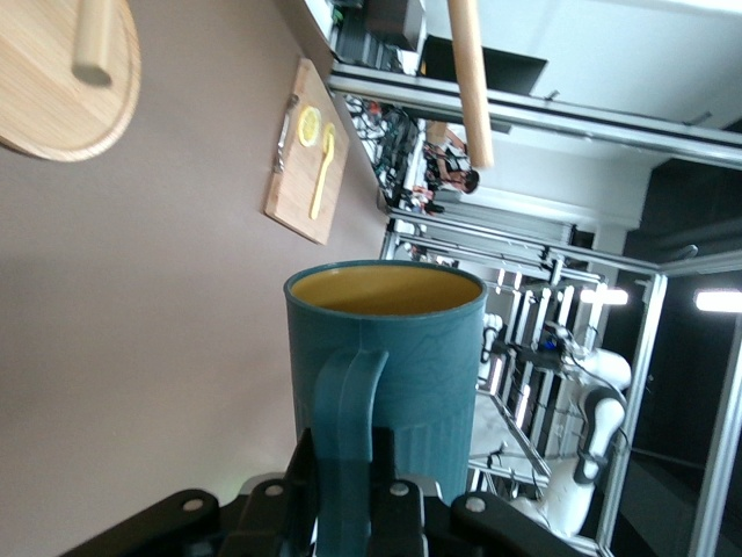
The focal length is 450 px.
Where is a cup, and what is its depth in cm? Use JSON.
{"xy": [385, 333], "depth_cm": 13.8}
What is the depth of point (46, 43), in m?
0.267
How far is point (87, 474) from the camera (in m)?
0.391
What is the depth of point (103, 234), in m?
0.351
